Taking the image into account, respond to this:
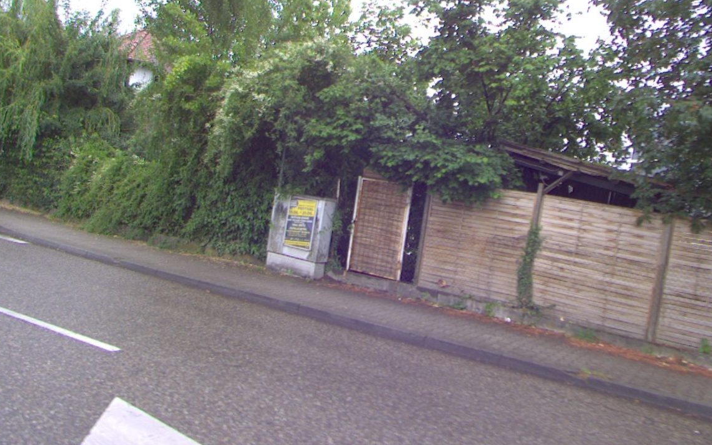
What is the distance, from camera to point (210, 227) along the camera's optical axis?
12843 millimetres

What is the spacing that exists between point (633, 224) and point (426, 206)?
3259 mm

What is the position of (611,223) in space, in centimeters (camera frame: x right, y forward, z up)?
(376, 881, -2)

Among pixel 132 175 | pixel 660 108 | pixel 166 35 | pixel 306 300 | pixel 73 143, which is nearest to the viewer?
pixel 660 108

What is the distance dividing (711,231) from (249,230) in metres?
7.83

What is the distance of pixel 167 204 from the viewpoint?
43.2 feet

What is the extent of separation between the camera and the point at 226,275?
1062cm

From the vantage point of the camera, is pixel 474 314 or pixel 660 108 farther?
pixel 474 314

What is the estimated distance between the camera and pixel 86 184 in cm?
1593

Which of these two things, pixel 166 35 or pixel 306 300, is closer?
pixel 306 300

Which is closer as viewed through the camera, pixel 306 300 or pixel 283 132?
pixel 306 300

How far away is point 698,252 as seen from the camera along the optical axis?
8.22 meters

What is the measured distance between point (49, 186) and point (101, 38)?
450 centimetres

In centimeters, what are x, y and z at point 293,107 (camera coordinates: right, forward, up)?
(-100, 992, 178)

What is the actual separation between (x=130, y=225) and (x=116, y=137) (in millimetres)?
5385

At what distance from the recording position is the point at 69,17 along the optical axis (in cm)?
1830

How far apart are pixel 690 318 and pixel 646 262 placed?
915 millimetres

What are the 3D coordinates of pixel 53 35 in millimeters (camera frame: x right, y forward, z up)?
(-8647, 18021, 5181)

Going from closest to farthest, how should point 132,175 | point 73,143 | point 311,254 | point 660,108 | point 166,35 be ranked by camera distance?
1. point 660,108
2. point 311,254
3. point 166,35
4. point 132,175
5. point 73,143

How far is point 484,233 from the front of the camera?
32.2ft

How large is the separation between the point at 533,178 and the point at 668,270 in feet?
12.7

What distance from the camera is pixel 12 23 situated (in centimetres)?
1888

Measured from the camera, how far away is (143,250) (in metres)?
12.4
